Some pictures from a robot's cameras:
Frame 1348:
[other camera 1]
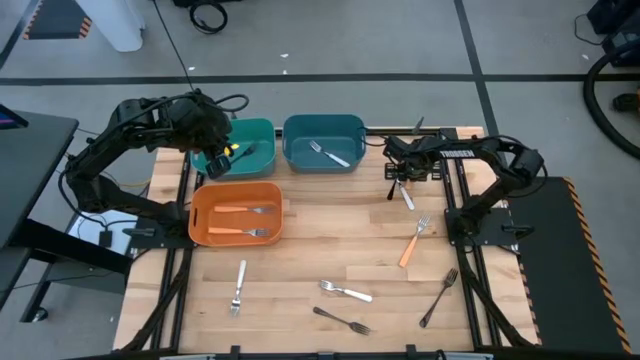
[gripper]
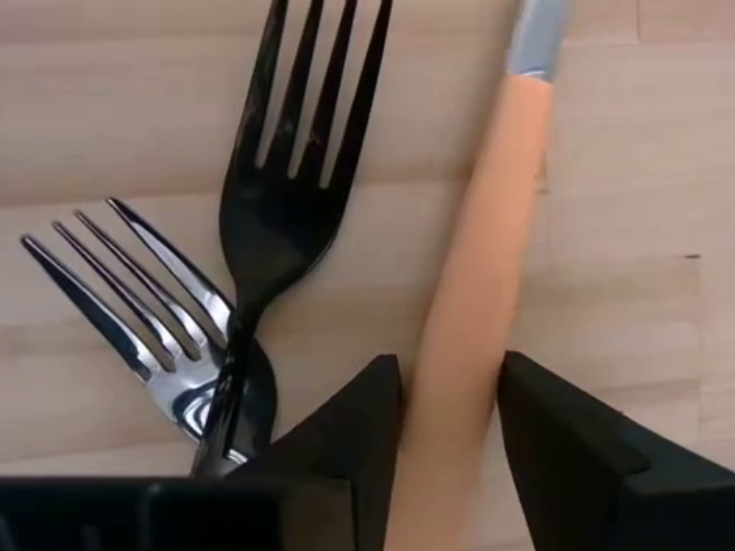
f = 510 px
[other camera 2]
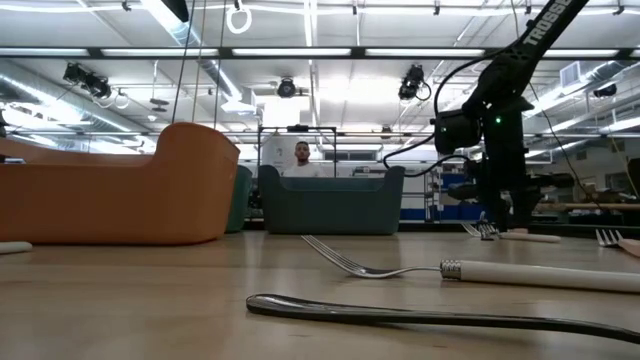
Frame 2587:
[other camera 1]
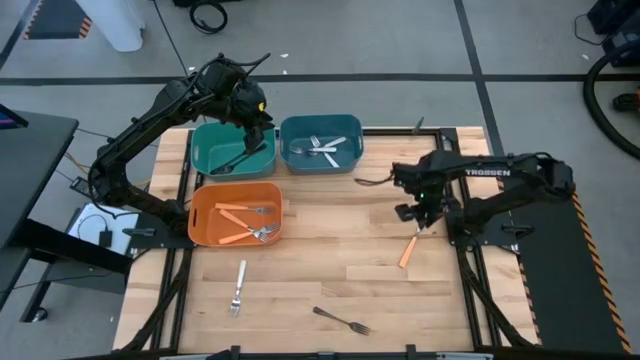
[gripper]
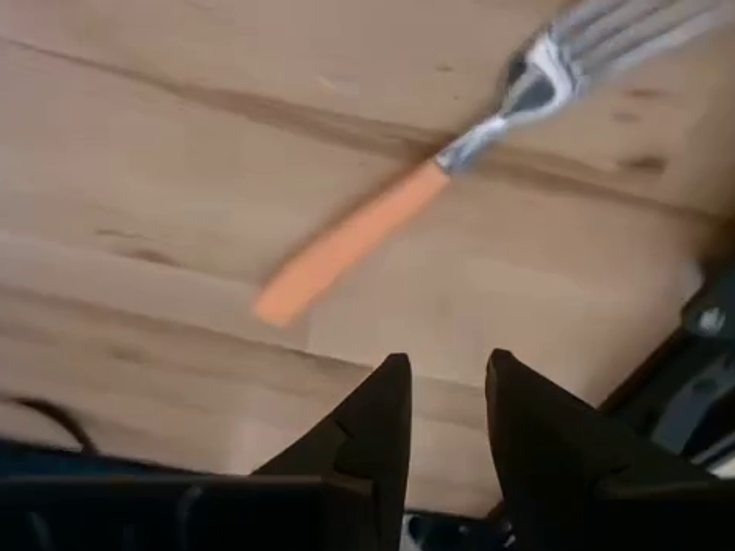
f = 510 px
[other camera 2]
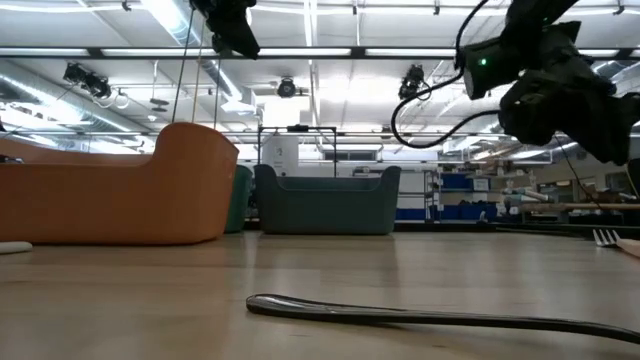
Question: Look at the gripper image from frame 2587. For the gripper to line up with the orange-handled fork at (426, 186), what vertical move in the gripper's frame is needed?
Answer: 2.4cm up.

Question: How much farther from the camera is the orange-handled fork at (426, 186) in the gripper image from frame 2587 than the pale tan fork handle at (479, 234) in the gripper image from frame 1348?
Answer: 8.5cm.

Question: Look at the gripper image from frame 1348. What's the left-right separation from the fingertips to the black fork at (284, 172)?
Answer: 3.4cm to the left.

